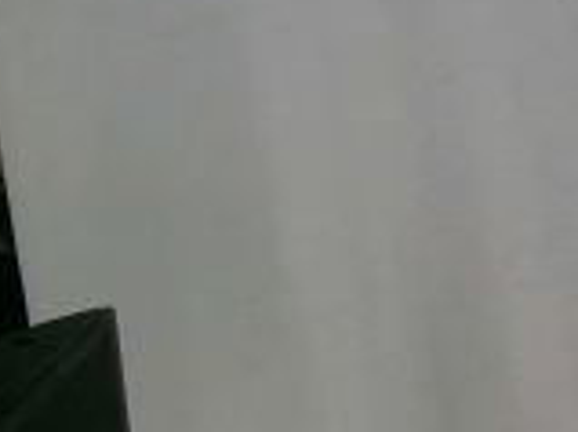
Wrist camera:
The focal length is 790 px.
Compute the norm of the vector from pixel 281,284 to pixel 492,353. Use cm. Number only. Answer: 6.5
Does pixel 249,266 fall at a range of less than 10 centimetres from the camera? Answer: No.
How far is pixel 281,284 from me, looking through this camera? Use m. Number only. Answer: 0.236
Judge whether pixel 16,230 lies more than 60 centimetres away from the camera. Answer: No.
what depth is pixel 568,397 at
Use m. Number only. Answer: 0.214
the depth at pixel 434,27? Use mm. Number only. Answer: 245
